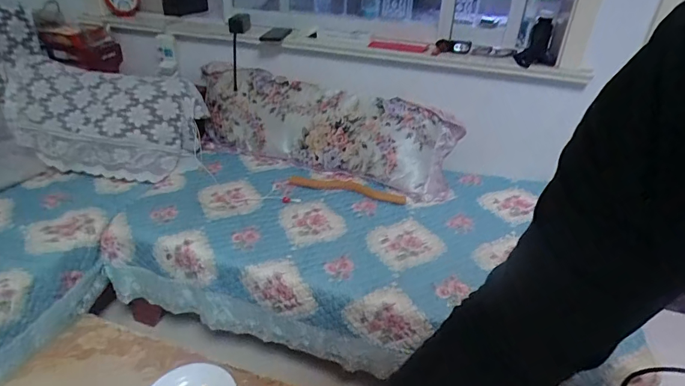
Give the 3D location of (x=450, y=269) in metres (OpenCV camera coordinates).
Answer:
(0.283, 0.199, 1.111)

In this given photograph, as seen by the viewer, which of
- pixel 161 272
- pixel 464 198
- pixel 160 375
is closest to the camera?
pixel 160 375

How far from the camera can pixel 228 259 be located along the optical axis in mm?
1119

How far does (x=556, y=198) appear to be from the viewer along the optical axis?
30.8 cm

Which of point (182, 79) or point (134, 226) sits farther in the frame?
point (182, 79)

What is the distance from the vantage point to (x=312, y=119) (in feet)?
4.966

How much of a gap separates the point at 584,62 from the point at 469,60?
0.340 m

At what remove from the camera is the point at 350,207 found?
4.423ft

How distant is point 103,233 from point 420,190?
97.5 cm

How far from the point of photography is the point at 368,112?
1.481m

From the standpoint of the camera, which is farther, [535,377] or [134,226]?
[134,226]

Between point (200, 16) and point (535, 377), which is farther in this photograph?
point (200, 16)

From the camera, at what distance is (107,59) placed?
1776mm

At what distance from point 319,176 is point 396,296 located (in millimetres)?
586

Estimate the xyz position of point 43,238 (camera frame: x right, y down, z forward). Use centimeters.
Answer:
(-80.8, 12.4, 114.5)

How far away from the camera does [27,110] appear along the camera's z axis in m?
1.444

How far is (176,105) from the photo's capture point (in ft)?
4.652

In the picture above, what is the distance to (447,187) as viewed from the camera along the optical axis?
4.690 feet

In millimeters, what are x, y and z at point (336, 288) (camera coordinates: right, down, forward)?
(-14, 236, 1048)

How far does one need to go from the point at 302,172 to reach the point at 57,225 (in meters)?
0.749

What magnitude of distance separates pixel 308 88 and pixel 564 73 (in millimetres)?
854

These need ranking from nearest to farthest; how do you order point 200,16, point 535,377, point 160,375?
point 535,377 < point 160,375 < point 200,16

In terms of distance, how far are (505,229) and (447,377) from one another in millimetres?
923
